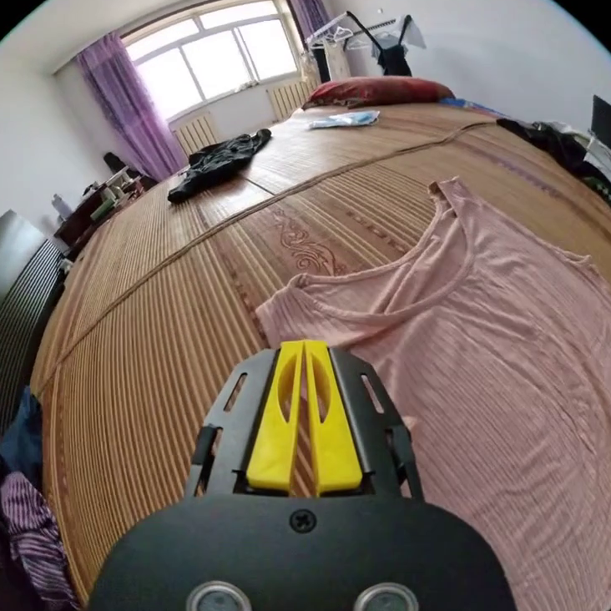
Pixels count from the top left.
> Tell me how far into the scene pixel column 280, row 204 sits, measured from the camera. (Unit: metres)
approximately 0.45 m
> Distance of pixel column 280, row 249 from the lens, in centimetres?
approximately 36 cm
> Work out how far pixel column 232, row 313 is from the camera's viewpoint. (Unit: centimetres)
approximately 30 cm
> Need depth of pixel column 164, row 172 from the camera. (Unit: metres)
approximately 3.13 m
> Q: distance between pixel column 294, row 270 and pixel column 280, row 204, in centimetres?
approximately 20 cm
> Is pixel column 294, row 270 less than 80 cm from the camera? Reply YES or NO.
YES
